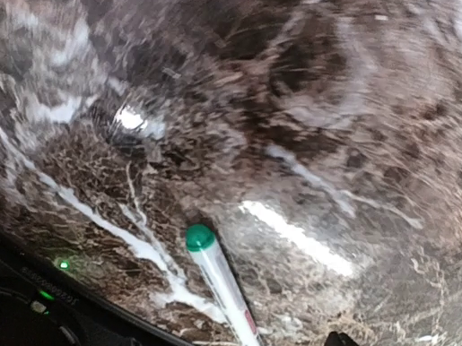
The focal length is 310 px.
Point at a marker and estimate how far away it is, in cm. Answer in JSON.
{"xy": [205, 251], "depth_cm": 11.3}
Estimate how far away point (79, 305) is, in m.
0.138
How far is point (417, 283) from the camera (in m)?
0.138
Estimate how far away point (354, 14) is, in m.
0.085
